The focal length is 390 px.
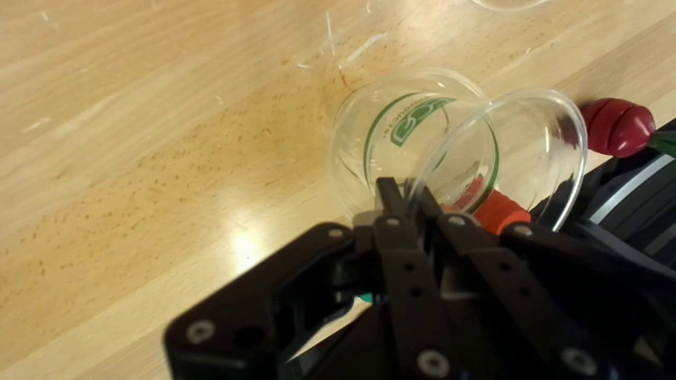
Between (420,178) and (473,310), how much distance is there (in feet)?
0.23

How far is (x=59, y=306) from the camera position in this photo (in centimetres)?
29.4

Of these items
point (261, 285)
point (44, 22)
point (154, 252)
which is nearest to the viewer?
point (261, 285)

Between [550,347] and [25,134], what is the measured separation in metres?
0.30

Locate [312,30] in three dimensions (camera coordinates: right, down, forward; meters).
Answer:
(-0.019, -0.114, 0.274)

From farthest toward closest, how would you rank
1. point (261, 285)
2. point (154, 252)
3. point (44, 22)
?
point (154, 252), point (44, 22), point (261, 285)

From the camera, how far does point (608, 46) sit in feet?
1.14

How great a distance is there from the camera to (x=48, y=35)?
23.3cm

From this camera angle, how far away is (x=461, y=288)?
0.11 m

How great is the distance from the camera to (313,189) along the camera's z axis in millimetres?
318

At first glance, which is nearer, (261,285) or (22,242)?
(261,285)

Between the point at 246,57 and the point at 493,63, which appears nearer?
the point at 246,57

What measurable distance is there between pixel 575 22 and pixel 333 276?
0.34 m

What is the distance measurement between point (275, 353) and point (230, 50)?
0.23 metres

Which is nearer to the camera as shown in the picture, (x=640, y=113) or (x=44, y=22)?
(x=44, y=22)

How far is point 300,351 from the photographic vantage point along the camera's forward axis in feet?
0.35

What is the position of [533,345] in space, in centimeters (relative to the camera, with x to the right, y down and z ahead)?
(3.5, 2.8, 7.0)

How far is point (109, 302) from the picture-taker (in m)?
0.30

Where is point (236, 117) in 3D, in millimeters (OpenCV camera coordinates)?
(-74, -53, 279)

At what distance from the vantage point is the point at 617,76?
1.190 feet

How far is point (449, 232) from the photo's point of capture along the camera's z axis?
0.12 metres

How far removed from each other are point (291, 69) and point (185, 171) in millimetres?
107

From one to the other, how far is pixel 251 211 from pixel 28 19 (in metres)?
0.18
